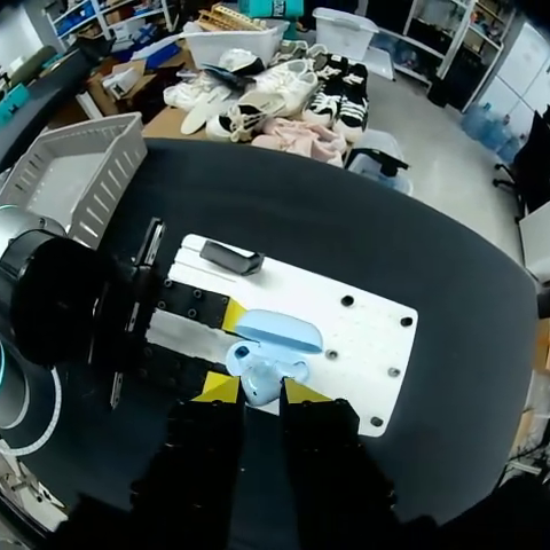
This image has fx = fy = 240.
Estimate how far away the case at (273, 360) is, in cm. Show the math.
Actual span ~ 4.6 cm
Endpoints: (232, 345), (310, 374)
Span in pixels = sqrt((310 - 232)**2 + (374 - 345)**2) = 83 px
Depth = focal length * actual span / span in pixels = 240 * 4.6 / 83 = 13.3 cm
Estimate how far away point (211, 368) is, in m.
0.138
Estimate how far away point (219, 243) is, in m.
0.277
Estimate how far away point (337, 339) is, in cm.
24.7
